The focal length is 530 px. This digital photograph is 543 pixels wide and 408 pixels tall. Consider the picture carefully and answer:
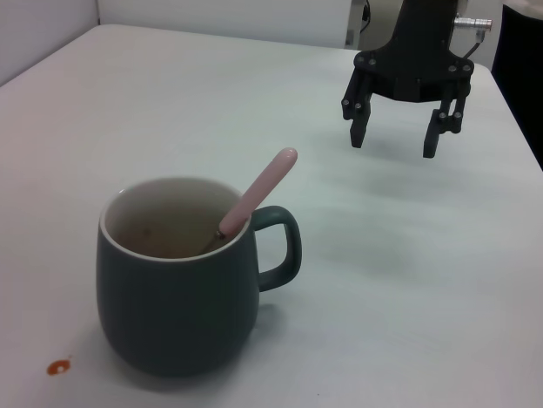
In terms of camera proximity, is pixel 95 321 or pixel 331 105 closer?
pixel 95 321

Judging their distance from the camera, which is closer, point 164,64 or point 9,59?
point 9,59

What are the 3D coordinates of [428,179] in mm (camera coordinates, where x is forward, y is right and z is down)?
(493, 145, -23)

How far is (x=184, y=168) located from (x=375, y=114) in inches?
9.63

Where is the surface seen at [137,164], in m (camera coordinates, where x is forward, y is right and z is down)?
(0.482, -0.121, -0.036)

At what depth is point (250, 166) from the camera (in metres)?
0.493

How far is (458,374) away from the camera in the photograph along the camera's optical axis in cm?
30.9

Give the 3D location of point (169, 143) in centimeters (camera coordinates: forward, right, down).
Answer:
(52.0, -10.0, -5.9)

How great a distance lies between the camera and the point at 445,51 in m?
0.400

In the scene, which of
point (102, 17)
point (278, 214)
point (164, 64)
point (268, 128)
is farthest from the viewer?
point (102, 17)

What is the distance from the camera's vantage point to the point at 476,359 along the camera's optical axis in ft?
1.044

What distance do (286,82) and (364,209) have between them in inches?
11.30

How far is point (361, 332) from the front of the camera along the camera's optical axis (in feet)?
1.081

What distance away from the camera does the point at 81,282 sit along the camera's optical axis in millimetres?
350

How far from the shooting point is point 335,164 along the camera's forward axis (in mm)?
506

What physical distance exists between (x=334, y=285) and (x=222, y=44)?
52.8 cm

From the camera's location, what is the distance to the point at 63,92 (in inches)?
23.77

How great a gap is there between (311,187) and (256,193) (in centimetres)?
20.4

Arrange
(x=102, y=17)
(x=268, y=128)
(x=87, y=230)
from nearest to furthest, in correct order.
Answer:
(x=87, y=230) → (x=268, y=128) → (x=102, y=17)

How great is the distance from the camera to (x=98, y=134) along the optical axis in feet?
1.726

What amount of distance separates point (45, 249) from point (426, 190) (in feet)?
1.039

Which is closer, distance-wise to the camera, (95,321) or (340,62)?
(95,321)

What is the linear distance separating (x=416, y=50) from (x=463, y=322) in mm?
200
